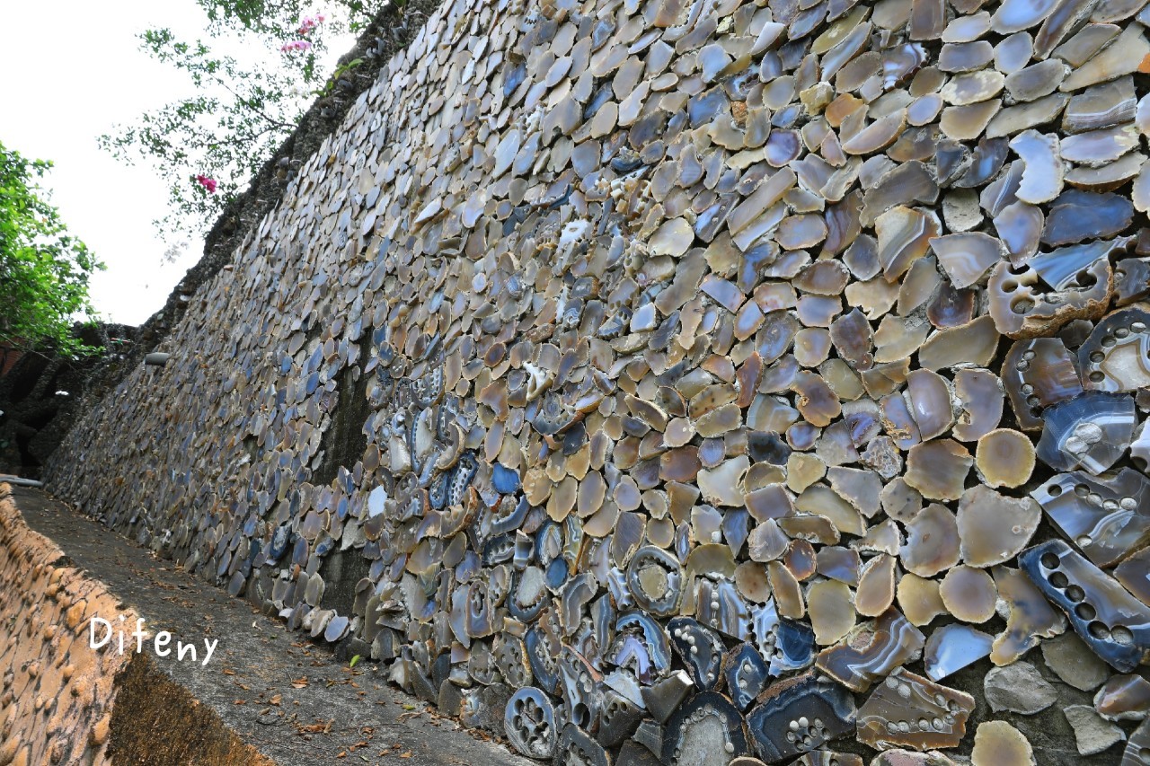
the grey stone fragment near x=1018, y=689 camera range ... 94 centimetres
depth at the polished stone slice near x=913, y=713 ... 100 centimetres
